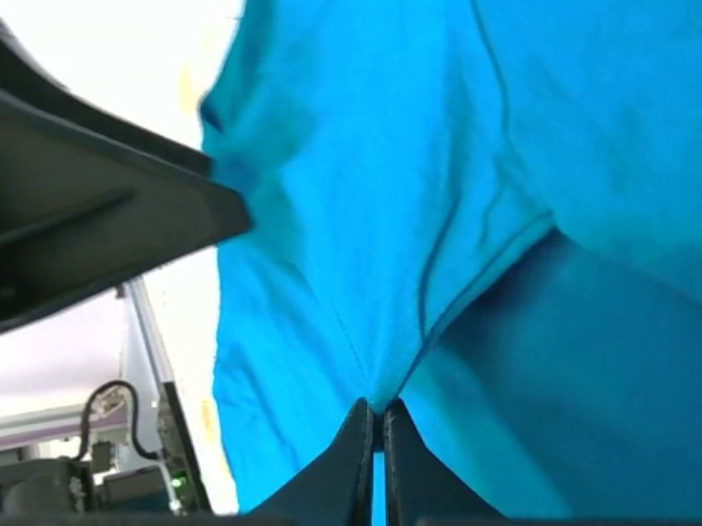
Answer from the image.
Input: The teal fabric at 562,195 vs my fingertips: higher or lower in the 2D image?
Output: Higher.
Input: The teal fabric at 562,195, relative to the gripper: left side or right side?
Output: Right.
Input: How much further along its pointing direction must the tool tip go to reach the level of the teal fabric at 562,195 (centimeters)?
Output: Approx. 1.5 cm.
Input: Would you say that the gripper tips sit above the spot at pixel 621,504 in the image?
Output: Yes.
